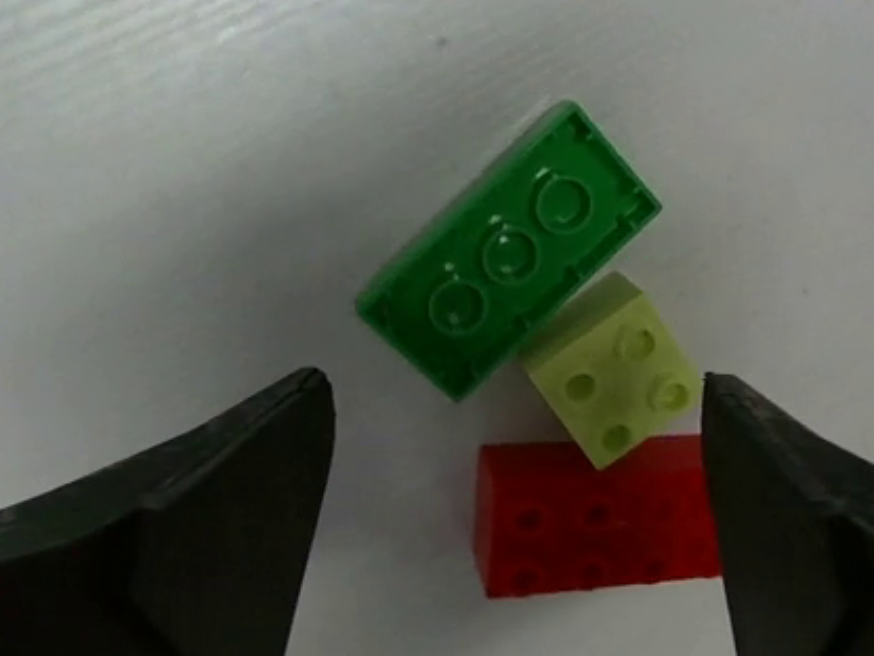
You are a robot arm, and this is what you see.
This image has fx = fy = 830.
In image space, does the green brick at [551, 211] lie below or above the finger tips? In the shot, the green brick at [551, 211] is above the finger tips.
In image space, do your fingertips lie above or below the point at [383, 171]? The fingertips appear below the point at [383, 171] in the image.
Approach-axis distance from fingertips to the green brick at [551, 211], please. Still 1.9 in.
